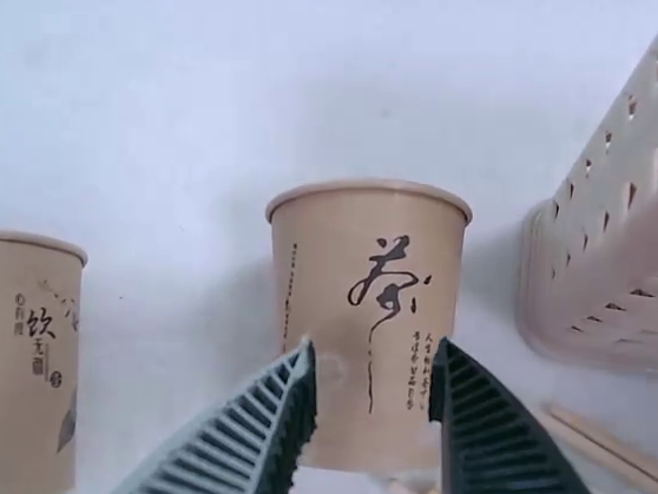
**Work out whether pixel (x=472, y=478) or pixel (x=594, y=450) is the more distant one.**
Pixel (x=594, y=450).

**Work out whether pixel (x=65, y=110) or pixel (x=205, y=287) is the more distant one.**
Pixel (x=65, y=110).

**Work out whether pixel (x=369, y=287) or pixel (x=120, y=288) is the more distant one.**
Pixel (x=120, y=288).

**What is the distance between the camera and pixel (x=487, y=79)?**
Around 259 mm.

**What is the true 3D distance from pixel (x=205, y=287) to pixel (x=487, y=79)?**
Around 165 mm.

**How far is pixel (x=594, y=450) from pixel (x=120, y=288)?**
Around 204 mm.

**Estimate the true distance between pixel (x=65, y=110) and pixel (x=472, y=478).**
Around 265 mm.

